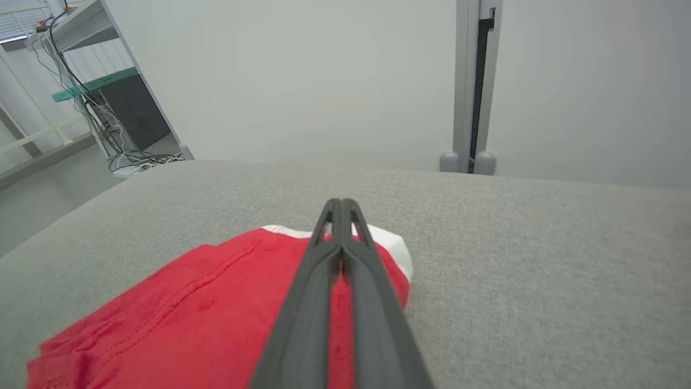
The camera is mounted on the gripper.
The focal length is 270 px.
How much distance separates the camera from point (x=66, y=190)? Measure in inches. 77.3 inches.
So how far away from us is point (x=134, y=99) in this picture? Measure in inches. 71.7 inches.
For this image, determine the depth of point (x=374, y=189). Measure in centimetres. 31.2 centimetres.
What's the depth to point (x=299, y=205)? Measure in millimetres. 307 millimetres.
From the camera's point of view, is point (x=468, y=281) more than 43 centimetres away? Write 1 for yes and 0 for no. 0
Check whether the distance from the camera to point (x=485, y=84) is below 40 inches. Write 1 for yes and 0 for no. 1
